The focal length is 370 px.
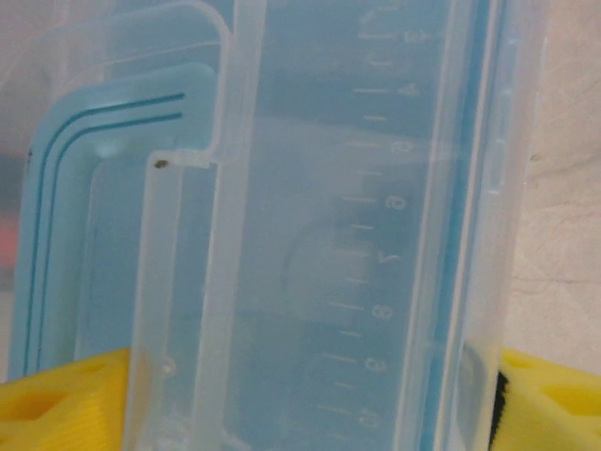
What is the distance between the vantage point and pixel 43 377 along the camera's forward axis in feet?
0.243

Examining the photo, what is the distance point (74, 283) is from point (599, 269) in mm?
210

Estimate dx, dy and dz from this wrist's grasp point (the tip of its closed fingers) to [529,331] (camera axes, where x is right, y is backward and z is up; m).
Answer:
(0.110, -0.082, -0.015)

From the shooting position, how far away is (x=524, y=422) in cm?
6.3

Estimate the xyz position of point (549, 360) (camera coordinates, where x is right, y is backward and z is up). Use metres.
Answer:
(0.119, -0.172, -0.063)

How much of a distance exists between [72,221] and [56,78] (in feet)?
0.654

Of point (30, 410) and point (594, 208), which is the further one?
point (594, 208)

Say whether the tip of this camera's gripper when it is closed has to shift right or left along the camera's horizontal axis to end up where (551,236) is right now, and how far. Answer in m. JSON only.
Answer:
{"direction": "right", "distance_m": 0.118}

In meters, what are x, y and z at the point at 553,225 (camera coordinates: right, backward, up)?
(0.121, -0.171, 0.001)

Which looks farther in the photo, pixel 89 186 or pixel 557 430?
pixel 89 186

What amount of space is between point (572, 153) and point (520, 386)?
0.483 feet

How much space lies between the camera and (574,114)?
169 millimetres

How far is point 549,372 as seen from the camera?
7.4 centimetres

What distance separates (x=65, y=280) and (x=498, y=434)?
0.362ft

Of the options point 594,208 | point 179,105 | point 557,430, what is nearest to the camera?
point 557,430

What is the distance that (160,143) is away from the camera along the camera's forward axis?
89mm

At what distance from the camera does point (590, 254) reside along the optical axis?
0.168 m

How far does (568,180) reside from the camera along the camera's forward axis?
17.0cm

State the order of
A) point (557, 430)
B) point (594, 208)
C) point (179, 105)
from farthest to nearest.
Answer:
1. point (594, 208)
2. point (179, 105)
3. point (557, 430)

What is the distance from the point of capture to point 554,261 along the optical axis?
171mm

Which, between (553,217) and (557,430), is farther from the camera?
(553,217)

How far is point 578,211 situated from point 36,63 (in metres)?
0.334

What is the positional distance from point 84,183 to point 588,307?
0.688 ft

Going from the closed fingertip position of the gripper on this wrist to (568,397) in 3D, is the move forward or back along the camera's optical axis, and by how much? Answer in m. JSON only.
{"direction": "back", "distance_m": 0.024}

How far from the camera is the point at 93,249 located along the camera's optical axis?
0.334ft

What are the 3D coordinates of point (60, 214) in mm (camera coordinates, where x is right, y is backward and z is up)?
(-64, -99, 3)

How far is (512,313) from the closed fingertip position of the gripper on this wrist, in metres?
0.132
